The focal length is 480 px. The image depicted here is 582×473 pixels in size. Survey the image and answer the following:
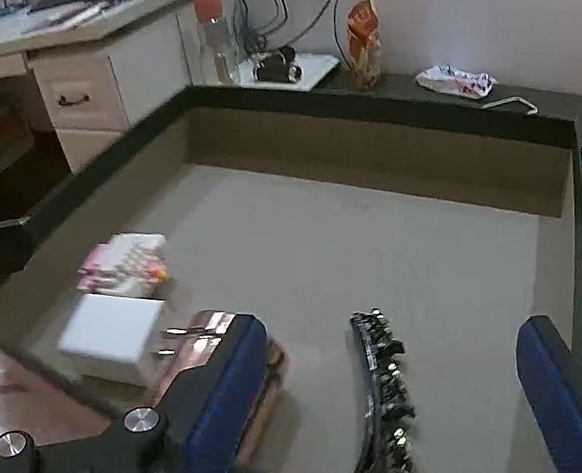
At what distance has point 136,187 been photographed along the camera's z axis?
0.32m

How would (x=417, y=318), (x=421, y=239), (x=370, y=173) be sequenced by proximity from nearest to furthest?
(x=417, y=318) → (x=421, y=239) → (x=370, y=173)

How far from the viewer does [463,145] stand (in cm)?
27.5

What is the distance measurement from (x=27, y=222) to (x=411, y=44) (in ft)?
3.71

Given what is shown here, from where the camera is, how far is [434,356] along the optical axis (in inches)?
8.08

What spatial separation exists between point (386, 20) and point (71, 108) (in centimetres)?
82.7

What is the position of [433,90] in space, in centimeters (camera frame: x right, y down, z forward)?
(34.0, -35.7, 109.9)

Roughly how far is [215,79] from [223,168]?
34.79 inches

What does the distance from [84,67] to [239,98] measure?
0.80 metres

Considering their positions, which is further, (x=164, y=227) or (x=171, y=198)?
(x=171, y=198)

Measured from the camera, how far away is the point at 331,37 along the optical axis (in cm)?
123.9

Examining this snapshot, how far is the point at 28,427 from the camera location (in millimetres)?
210

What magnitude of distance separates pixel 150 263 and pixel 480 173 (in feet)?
0.65

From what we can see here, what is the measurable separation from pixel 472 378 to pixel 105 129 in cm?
105.0

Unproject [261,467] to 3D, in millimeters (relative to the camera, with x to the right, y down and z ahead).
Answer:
(-15, 93, 180)

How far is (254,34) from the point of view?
132.0 cm

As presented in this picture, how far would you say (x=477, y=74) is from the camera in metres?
1.12

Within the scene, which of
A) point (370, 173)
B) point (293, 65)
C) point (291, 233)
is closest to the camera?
point (291, 233)

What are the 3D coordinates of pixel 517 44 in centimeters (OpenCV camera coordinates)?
(54.7, -47.8, 102.7)

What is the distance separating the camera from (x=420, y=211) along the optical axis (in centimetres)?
28.2

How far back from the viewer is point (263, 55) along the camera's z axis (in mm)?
1277

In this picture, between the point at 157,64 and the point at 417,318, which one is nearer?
the point at 417,318

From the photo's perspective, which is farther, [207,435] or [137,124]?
[137,124]
